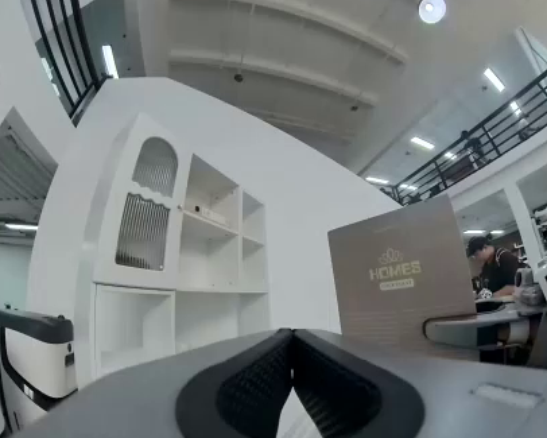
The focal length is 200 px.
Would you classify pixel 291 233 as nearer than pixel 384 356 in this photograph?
No

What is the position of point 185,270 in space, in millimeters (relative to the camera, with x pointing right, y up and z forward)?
(-482, -273, 1043)

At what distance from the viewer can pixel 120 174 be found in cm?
59.5

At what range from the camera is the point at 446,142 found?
4601 mm

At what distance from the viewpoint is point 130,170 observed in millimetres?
629

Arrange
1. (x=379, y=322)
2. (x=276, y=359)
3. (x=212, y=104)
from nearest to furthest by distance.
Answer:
(x=276, y=359), (x=379, y=322), (x=212, y=104)

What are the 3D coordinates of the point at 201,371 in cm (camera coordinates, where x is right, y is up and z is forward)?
(-2.8, -5.6, 6.2)

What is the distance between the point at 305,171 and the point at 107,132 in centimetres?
177.0

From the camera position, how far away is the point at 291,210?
174.2 centimetres

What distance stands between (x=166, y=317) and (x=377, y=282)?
74.7cm

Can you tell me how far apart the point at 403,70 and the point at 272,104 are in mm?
3337

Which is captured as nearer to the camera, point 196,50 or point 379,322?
point 379,322

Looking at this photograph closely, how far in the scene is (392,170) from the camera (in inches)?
244.67

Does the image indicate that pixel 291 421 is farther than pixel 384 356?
Yes

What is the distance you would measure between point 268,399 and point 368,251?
0.232 m

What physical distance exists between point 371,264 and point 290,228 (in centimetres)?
139.5

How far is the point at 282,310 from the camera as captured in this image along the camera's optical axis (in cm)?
126.3

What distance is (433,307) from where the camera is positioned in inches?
7.13

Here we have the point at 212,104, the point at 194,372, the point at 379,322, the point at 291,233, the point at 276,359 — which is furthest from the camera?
the point at 212,104

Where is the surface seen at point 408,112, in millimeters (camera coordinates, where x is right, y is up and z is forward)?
(3260, 2670, 4111)

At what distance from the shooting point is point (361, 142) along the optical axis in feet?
18.905

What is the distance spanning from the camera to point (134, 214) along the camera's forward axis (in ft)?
2.057

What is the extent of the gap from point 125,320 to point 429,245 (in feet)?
3.959
